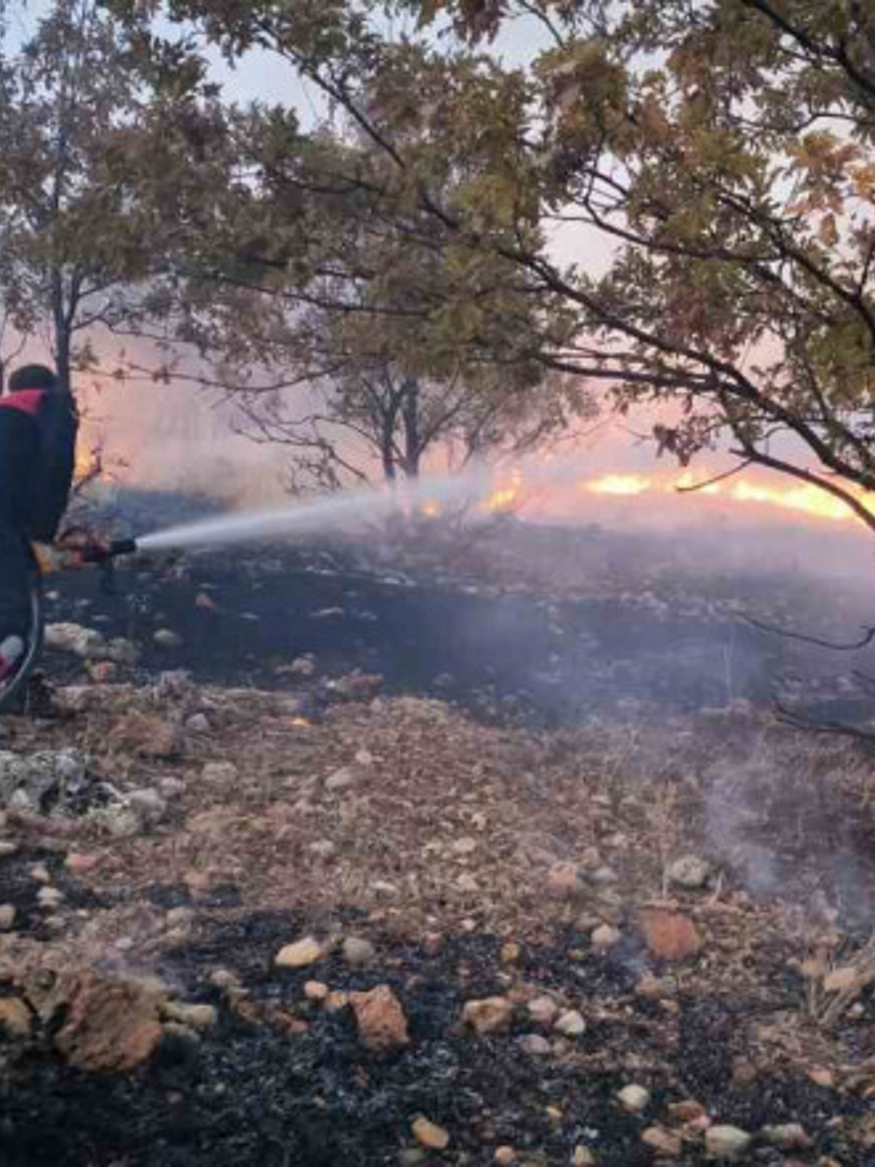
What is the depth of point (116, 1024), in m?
2.89
